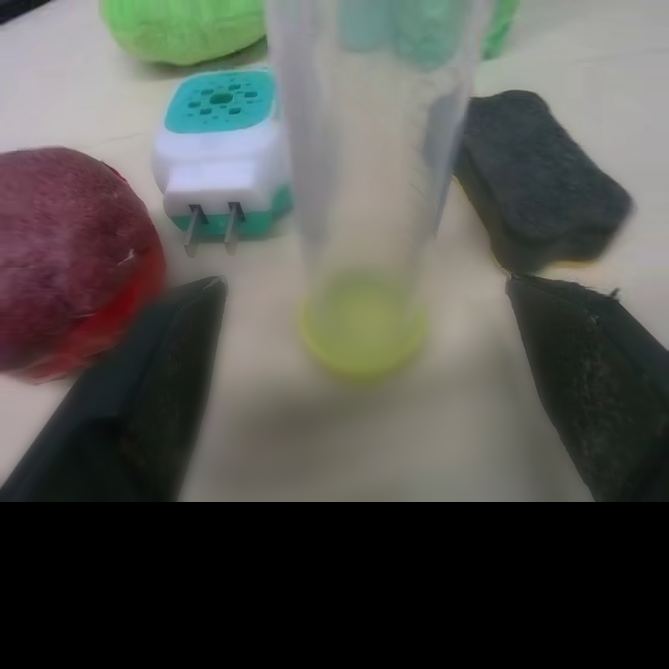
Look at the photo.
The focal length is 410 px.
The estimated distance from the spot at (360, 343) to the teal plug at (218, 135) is 0.088 m.
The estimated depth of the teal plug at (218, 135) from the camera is 0.147 m.
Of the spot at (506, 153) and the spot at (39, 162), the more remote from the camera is the spot at (506, 153).
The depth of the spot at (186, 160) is 0.144 m.
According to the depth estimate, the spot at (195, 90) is 0.165 m from the camera.
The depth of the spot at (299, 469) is 0.099 m.
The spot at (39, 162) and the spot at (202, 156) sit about 0.050 m from each other.
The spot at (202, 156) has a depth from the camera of 0.144 m.
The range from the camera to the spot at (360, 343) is 0.116 m.
